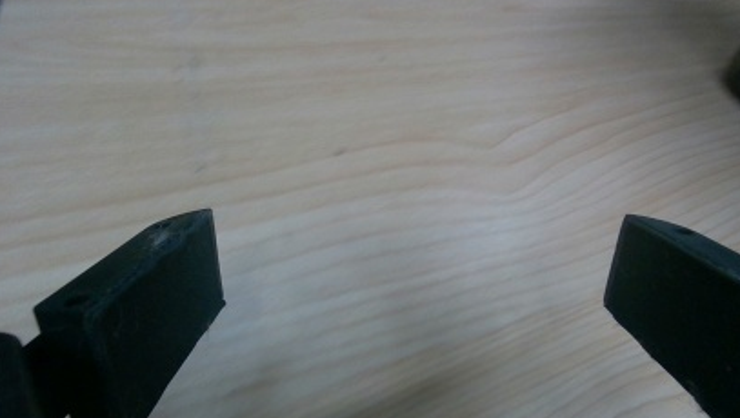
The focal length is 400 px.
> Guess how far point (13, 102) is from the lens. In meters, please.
0.168 meters
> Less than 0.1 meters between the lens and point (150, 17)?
No
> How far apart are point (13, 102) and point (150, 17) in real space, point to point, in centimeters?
7.9 centimeters
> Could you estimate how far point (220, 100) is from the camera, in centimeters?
17.9 centimeters
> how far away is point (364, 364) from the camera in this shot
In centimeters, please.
12.1 centimeters
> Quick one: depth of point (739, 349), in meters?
0.062 meters
